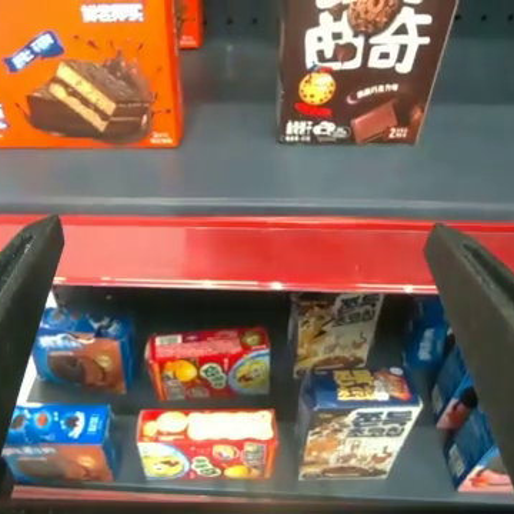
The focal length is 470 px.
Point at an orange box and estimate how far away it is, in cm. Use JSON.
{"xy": [30, 73], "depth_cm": 27.8}
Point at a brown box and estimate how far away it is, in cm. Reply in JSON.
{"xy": [360, 44], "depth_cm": 26.4}
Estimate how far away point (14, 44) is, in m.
0.27
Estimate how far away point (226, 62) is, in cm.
42.6
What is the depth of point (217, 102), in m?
0.36
